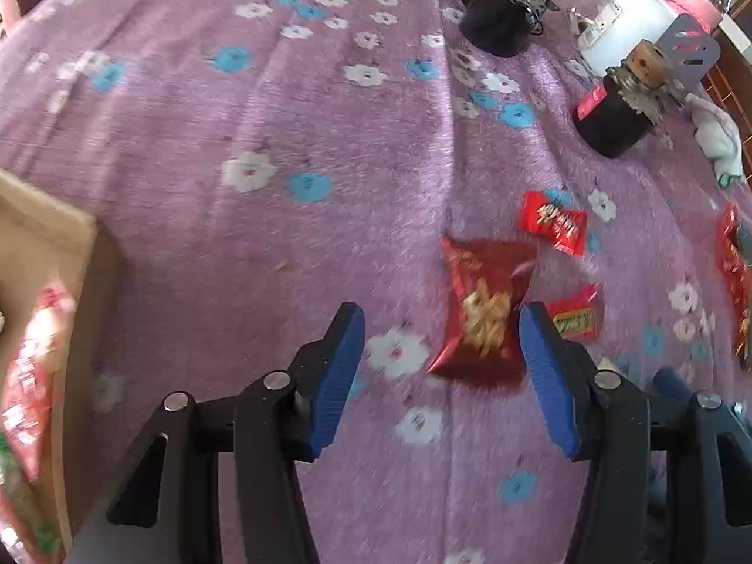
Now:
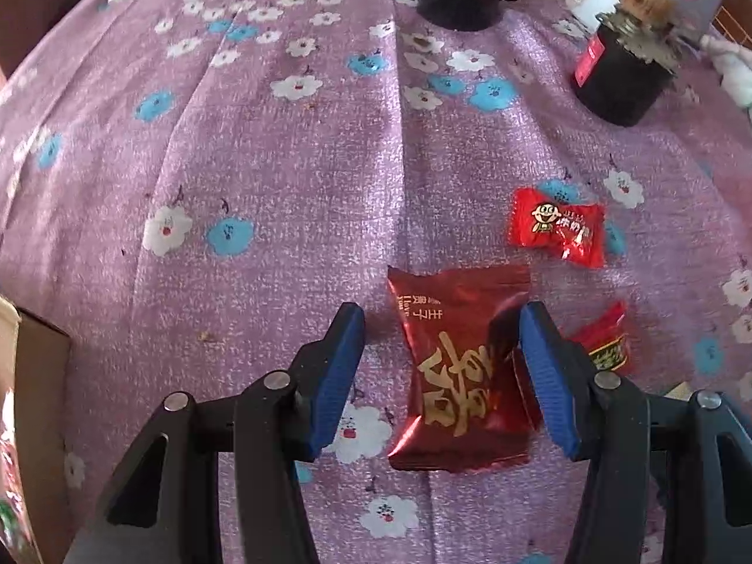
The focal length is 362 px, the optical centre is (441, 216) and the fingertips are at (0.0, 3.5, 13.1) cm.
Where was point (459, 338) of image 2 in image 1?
[491, 284]
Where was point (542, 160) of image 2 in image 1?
[547, 173]
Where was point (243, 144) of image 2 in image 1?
[323, 113]
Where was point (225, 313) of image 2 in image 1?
[301, 248]
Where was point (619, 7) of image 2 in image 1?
[624, 63]
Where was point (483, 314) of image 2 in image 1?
[506, 271]
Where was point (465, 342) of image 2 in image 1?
[495, 288]
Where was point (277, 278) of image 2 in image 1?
[349, 225]
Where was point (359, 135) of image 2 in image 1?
[418, 127]
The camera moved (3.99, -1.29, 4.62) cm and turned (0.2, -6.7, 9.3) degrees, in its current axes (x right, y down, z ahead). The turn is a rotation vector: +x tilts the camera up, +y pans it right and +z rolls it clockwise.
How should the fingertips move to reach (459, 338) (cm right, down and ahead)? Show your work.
Match in image 1: (491, 284)
Lens distortion: small
With the camera's turn undone = (491, 284) rotated by (-0.2, 6.7, -9.3) degrees = (546, 274)
Parallax in x = 546 - 459 = 87 px
Pixels from centre = 546 - 441 = 105 px
Depth = (focal length * move right - pixels from centre * move ahead) / parallax = (362 * 3.99 - 105 * 4.62) / 87 = (1444.38 - 485.1) / 87 = 959.28 / 87 = 11.0 cm
Right of the camera: about 0.6 cm
Down from the camera: about 3.9 cm
From the fingertips = (right, down, depth) - fingertips = (0.6, 3.9, 11.0) - (0.0, 3.5, 13.1) = (0.6, 0.4, -2.1) cm
Between the fingers? yes
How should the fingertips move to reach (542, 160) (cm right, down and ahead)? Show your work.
Match in image 1: (547, 173)
Lens distortion: small
With the camera's turn undone = (547, 173) rotated by (-0.2, 6.7, -9.3) degrees = (586, 152)
Parallax in x = 586 - 542 = 44 px
Pixels from centre = 586 - 441 = 145 px
Depth = (focal length * move right - pixels from centre * move ahead) / parallax = (362 * 3.99 - 145 * 4.62) / 44 = (1444.38 - 669.9) / 44 = 774.48 / 44 = 17.6 cm
Right of the camera: about 5.1 cm
Down from the camera: about -2.8 cm
From the fingertips = (right, down, depth) - fingertips = (5.1, -2.8, 17.6) - (0.0, 3.5, 13.1) = (5.1, -6.3, 4.5) cm
Between the fingers? no
